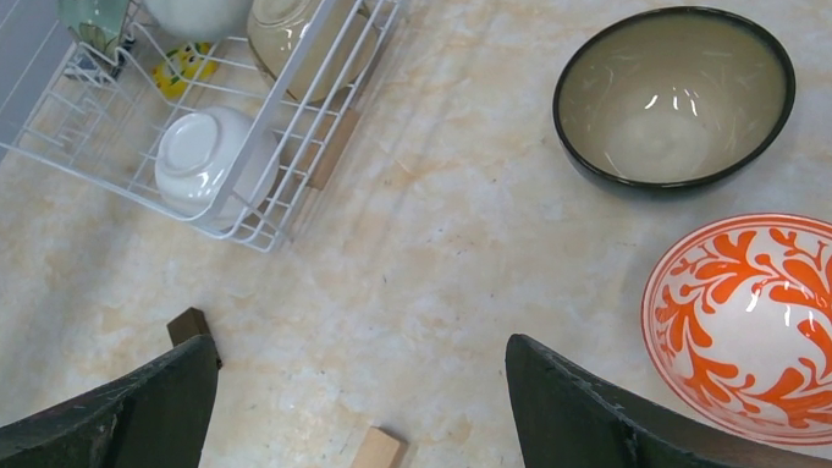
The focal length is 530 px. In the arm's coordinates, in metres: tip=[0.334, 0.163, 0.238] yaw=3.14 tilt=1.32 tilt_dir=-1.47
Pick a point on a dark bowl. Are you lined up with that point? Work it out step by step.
Dark bowl: pixel (675, 89)
Spot straight below the gripper: (496, 441)
Error right in the image ≈ 0.143 m
Error up in the image ≈ 0.204 m
Image right, in the arm's axes = (cos(yaw), sin(yaw)) = (cos(3.14), sin(3.14)) = (-1.000, 0.002)
Image up, in the arm's axes = (-sin(yaw), cos(yaw)) = (-0.002, -1.000)
Move = error right · image right + error up · image up = 0.143 · (-1.000, 0.002) + 0.204 · (-0.002, -1.000) = (-0.143, -0.204) m
Target = tip + move = (0.334, 0.163) + (-0.143, -0.204) = (0.191, -0.041) m
Length of the move = √((-0.143)² + (-0.204)²) = 0.249 m
Lined up (within 0.02 m)? 0.249 ≥ 0.02, so no
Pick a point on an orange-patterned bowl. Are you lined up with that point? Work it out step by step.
Orange-patterned bowl: pixel (769, 299)
Spot straight below the gripper: (496, 441)
Error right in the image ≈ 0.162 m
Error up in the image ≈ 0.065 m
Image right, in the arm's axes = (cos(yaw), sin(yaw)) = (cos(3.14), sin(3.14)) = (-1.000, 0.002)
Image up, in the arm's axes = (-sin(yaw), cos(yaw)) = (-0.002, -1.000)
Move = error right · image right + error up · image up = 0.162 · (-1.000, 0.002) + 0.065 · (-0.002, -1.000) = (-0.162, -0.065) m
Target = tip + move = (0.334, 0.163) + (-0.162, -0.065) = (0.172, 0.098) m
Length of the move = √((-0.162)² + (-0.065)²) = 0.175 m
Lined up (within 0.02 m)? 0.175 ≥ 0.02, so no
